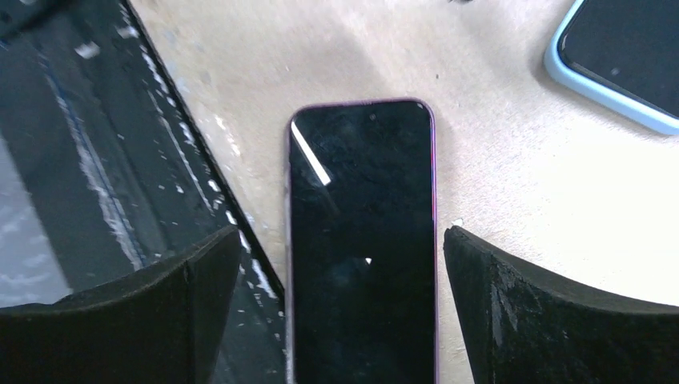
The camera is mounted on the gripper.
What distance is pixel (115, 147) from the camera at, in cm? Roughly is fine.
20 centimetres
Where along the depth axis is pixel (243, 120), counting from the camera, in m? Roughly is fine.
0.20 metres
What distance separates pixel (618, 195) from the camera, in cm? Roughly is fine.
16 centimetres
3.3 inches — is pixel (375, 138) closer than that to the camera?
No
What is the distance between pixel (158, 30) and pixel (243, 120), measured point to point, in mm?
80 millimetres
